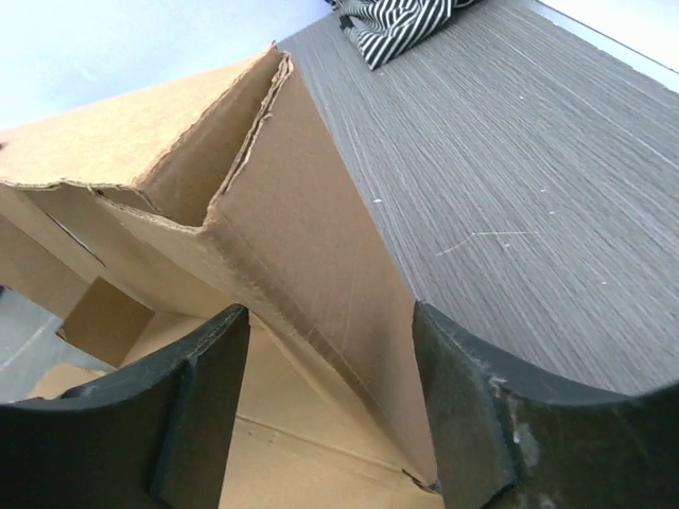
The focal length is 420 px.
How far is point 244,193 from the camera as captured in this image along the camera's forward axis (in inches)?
3.74

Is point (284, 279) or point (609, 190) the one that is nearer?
point (284, 279)

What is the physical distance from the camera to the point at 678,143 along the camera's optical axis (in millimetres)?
253

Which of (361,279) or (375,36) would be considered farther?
(375,36)

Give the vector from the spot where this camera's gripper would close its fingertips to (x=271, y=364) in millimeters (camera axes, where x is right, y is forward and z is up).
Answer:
(-40, 131, -53)

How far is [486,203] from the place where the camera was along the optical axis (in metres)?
0.289

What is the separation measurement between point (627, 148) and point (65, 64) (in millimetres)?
810

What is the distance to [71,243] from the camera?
0.926 feet

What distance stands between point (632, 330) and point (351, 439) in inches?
6.01

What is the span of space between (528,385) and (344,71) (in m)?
0.499

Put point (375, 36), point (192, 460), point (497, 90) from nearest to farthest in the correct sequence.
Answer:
point (192, 460), point (497, 90), point (375, 36)

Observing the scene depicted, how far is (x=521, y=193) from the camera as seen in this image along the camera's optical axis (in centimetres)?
28.1

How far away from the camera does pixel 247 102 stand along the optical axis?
4.32 inches

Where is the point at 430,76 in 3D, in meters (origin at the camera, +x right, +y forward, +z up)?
(0.097, 0.418, 0.184)

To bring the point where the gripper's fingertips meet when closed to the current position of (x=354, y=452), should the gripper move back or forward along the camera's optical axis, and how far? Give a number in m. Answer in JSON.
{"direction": "forward", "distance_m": 0.072}

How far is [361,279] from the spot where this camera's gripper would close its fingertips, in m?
0.016

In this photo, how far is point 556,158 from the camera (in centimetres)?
28.6

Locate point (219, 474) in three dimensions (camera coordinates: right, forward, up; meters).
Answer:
(-0.031, 0.112, -0.058)

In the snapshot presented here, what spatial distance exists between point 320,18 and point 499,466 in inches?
30.13

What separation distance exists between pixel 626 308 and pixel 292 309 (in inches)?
7.41

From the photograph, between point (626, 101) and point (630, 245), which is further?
point (626, 101)

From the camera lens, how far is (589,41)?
348mm

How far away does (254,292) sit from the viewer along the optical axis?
103 mm

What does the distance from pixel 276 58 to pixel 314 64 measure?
483 mm

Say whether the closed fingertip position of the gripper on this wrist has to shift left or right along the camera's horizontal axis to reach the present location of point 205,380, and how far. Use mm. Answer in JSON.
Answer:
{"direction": "left", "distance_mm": 29}

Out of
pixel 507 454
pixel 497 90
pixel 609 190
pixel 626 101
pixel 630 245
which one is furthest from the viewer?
pixel 497 90

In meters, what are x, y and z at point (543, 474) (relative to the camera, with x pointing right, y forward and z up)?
(0.031, 0.061, -0.032)
